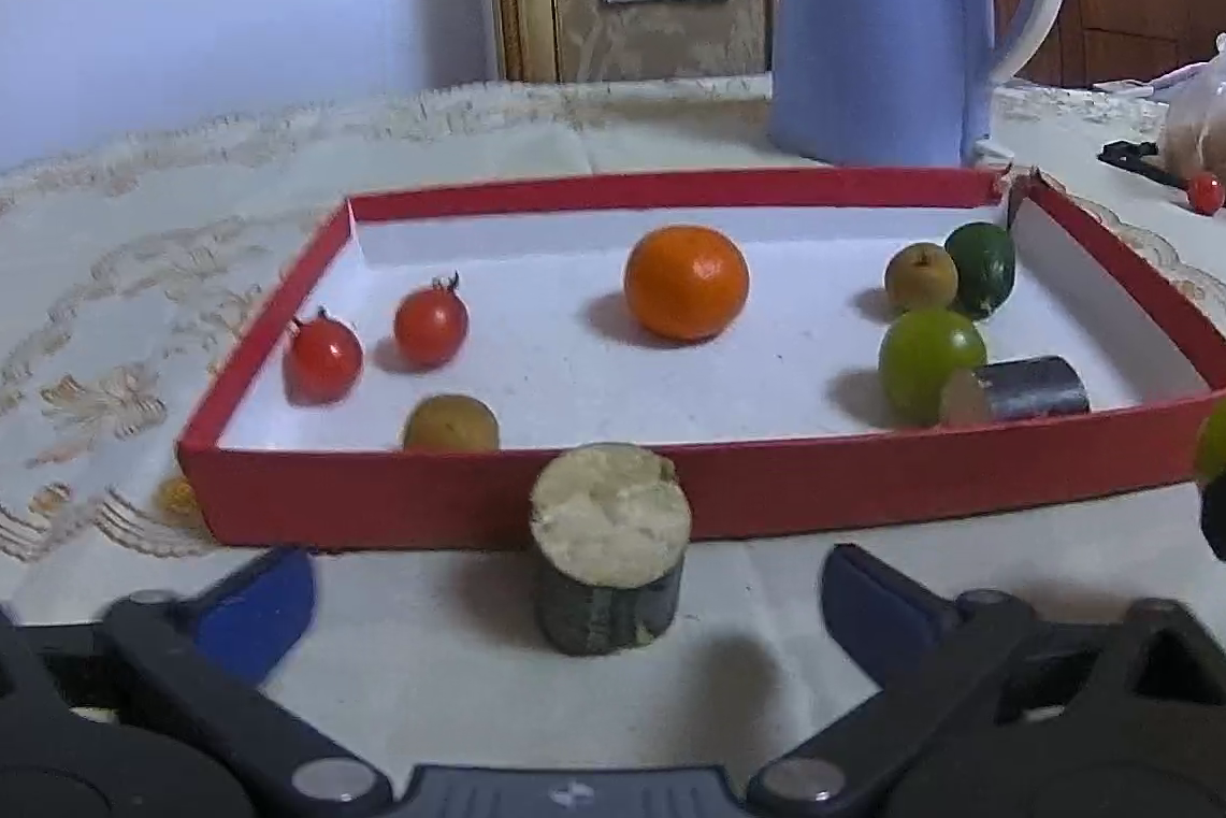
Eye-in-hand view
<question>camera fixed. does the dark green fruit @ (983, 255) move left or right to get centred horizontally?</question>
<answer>left</answer>
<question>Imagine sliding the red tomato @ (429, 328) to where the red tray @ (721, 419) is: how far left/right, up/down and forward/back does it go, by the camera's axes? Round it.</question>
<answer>right: 9 cm, down: 3 cm, back: 3 cm</answer>
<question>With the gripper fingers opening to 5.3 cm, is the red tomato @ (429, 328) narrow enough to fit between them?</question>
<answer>yes</answer>
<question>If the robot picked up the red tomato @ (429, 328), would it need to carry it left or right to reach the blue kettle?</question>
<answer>right</answer>
